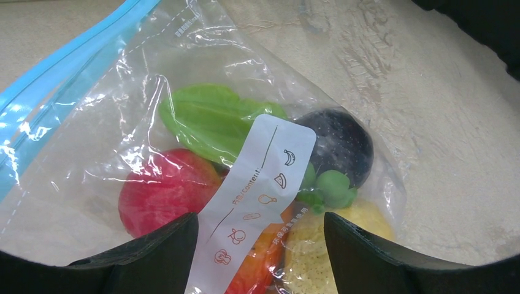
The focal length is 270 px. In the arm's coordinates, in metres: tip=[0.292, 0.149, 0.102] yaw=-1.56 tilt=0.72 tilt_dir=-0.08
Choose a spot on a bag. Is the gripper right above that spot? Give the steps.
Bag: pixel (174, 125)
Going straight down, the gripper lands at: (259, 213)
Offset right in the picture ≈ -0.055 m
Offset up in the picture ≈ 0.053 m
Picture right, in the arm's axes = (cos(yaw), sin(yaw)) = (cos(-1.56), sin(-1.56)) = (0.011, -1.000)
Picture up, in the arm's axes = (-sin(yaw), cos(yaw)) = (1.000, 0.011)
Move = offset right × picture right + offset up × picture up = -0.055 × (0.011, -1.000) + 0.053 × (1.000, 0.011) = (0.052, 0.056) m
Goal = tip + move = (0.292, 0.149) + (0.052, 0.056) = (0.344, 0.205) m
Distance to move = √(0.052² + 0.056²) = 0.076 m
Lined up (within 0.02 m)? 0.076 ≥ 0.02, so no
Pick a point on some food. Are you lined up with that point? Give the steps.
Food: pixel (168, 190)
Going straight down, the gripper lands at: (259, 213)
Offset right in the picture ≈ -0.055 m
Offset up in the picture ≈ 0.011 m
Picture right, in the arm's axes = (cos(yaw), sin(yaw)) = (cos(-1.56), sin(-1.56)) = (0.011, -1.000)
Picture up, in the arm's axes = (-sin(yaw), cos(yaw)) = (1.000, 0.011)
Move = offset right × picture right + offset up × picture up = -0.055 × (0.011, -1.000) + 0.011 × (1.000, 0.011) = (0.010, 0.055) m
Goal = tip + move = (0.292, 0.149) + (0.010, 0.055) = (0.302, 0.204) m
Distance to move = √(0.010² + 0.055²) = 0.056 m
Lined up (within 0.02 m)? 0.056 ≥ 0.02, so no
